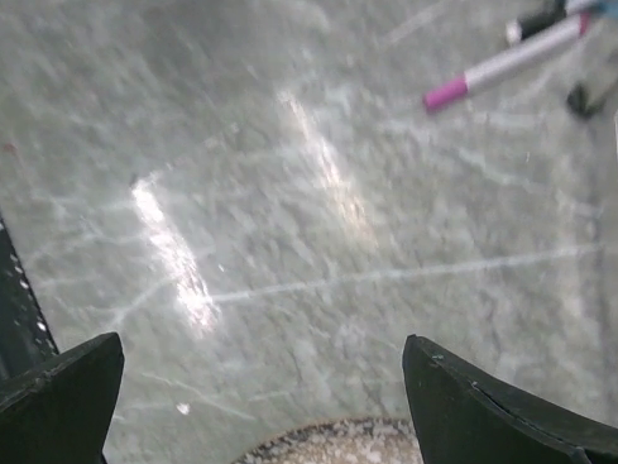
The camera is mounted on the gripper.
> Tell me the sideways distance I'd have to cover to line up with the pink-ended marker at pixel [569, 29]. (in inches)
Should be 8.3 in right.
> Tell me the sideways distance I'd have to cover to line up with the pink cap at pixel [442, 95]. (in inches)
Should be 4.8 in right.
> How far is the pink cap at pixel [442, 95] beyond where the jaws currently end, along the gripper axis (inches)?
About 10.0 in, forward only.
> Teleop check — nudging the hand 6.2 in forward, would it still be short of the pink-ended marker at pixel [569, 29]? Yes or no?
yes
